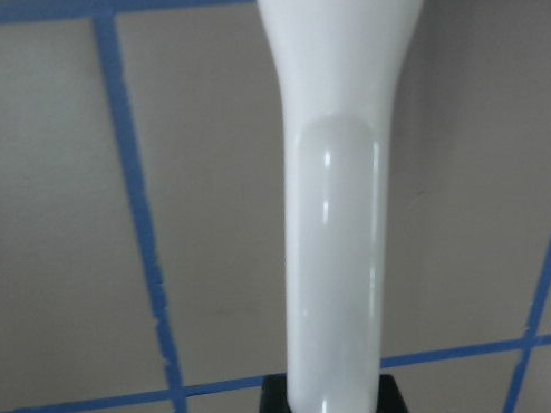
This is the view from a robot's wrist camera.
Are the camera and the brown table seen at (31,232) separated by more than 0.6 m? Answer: No
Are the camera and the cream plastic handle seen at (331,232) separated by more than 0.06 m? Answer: Yes
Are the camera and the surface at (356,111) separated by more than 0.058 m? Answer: Yes
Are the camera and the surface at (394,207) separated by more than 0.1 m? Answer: Yes
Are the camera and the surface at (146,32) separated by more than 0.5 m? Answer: No
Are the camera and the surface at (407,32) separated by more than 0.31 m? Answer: No
